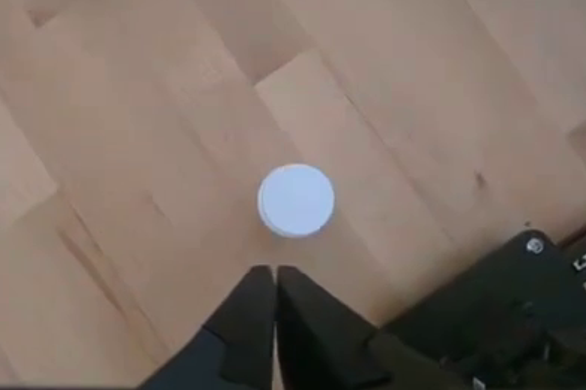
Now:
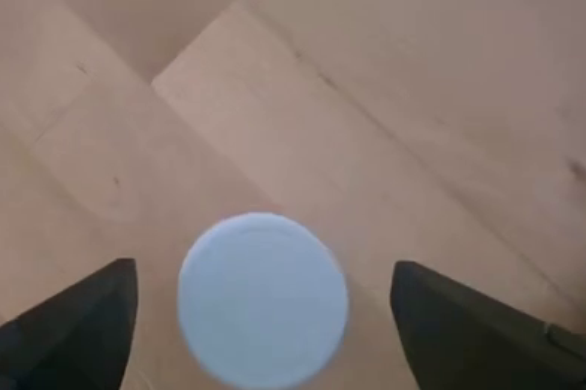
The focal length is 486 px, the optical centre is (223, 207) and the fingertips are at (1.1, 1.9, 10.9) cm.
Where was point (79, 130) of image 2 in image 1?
[211, 104]
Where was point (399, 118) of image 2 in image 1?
[388, 131]
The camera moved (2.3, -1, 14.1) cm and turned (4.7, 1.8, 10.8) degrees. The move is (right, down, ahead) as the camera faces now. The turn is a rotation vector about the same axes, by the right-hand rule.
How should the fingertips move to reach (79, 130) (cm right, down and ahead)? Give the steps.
In image 1: (211, 104)
Lens distortion: small
Without the rotation = (211, 104) rotated by (-4.7, -1.8, -10.8) degrees = (181, 150)
Disparity in x = 181 - 79 = 102 px
Pixels from centre = 181 - 223 = -42 px
Depth = (focal length * move right - pixels from centre * move ahead) / disparity = (486 * 2.3 - (-42) * 14.1) / 102 = (1117.8 - (-592.2)) / 102 = 1710 / 102 = 16.8 cm
Right of the camera = (x - centre x) * depth / focal length = (79 - 223) * 16.8 / 486 = -5.0 cm
Down from the camera = (y - centre y) * depth / focal length = (130 - 207) * 16.8 / 486 = -2.7 cm
From the fingertips = (right, down, depth) - fingertips = (-5.0, -2.7, 16.8) - (1.1, 1.9, 10.9) = (-6.1, -4.6, 5.9) cm
Between the fingers? no
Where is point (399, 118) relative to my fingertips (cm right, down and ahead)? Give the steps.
In image 1: (388, 131)
Lens distortion: small
Without the rotation = (388, 131) rotated by (-4.7, -1.8, -10.8) degrees = (356, 144)
Disparity in x = 356 - 399 = -43 px
Pixels from centre = 356 - 223 = 133 px
Depth = (focal length * move right - pixels from centre * move ahead) / disparity = (486 * 2.3 - 133 * 14.1) / (-43) = (1117.8 - 1875.3) / (-43) = -757.5 / (-43) = 17.6 cm
Right of the camera = (x - centre x) * depth / focal length = (399 - 223) * 17.6 / 486 = 6.4 cm
Down from the camera = (y - centre y) * depth / focal length = (118 - 207) * 17.6 / 486 = -3.2 cm
From the fingertips = (right, down, depth) - fingertips = (6.4, -3.2, 17.6) - (1.1, 1.9, 10.9) = (5.3, -5.1, 6.7) cm
Between the fingers? no
